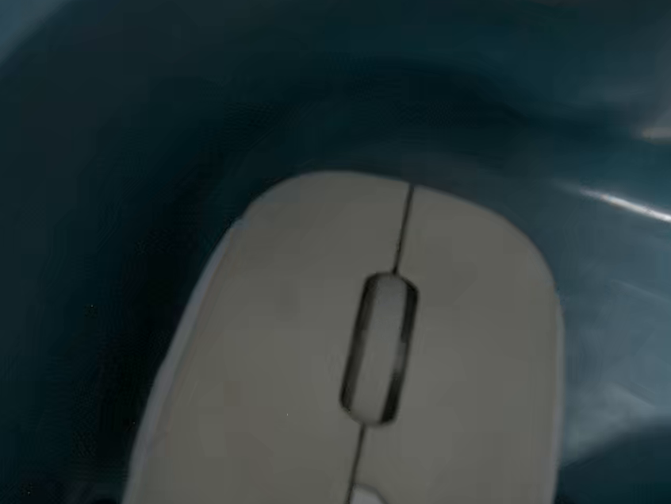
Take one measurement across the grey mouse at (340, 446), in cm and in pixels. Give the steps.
Actual size: about 5.8 cm
Edges: (143, 420), (555, 475)
Size in the image = sqrt((555 - 143)^2 + (475 - 420)^2) = 416 px
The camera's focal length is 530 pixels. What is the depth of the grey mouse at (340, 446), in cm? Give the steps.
Depth = focal length * actual size / size in the image = 530 * 5.8 / 416 = 7.4 cm
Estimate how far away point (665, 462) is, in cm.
10.0
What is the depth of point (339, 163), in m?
0.098
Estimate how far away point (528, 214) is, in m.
0.097
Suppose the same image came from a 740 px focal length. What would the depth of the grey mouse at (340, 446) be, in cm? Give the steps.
Depth = focal length * actual size / size in the image = 740 * 5.8 / 416 = 10.3 cm
